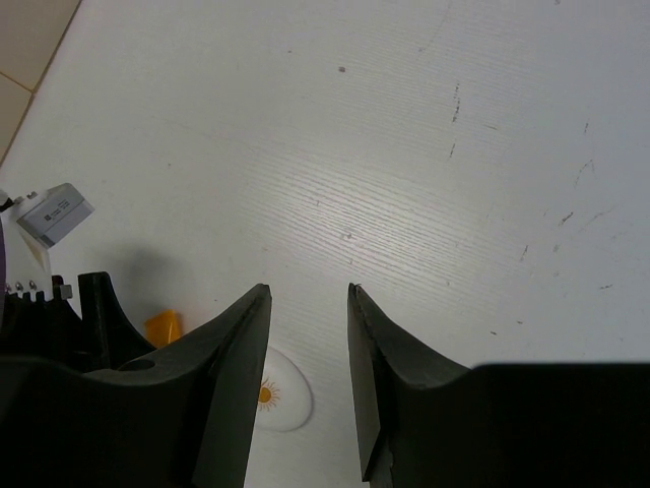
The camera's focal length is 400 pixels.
**Identify whichever of the point at (60, 128) and the point at (453, 357) lies farther from the camera.
A: the point at (453, 357) B: the point at (60, 128)**
B

**Identify whichever of the point at (418, 201) and the point at (48, 265) lies farther from the camera.
A: the point at (48, 265) B: the point at (418, 201)**
B

**Identify whichever of the point at (238, 46) and the point at (71, 215) lies farther from the camera.
A: the point at (238, 46) B: the point at (71, 215)**
A

**How much is the distance from the point at (60, 128) to the point at (238, 46)?
A: 0.205 metres B: 0.116 metres**
A

**For this image, determine the depth of the point at (512, 165).
A: 0.217 metres B: 0.774 metres C: 0.331 metres D: 0.507 metres**
C

**How far are the point at (71, 215) and the point at (48, 265) from each other?
A: 0.070 metres B: 0.034 metres**
B

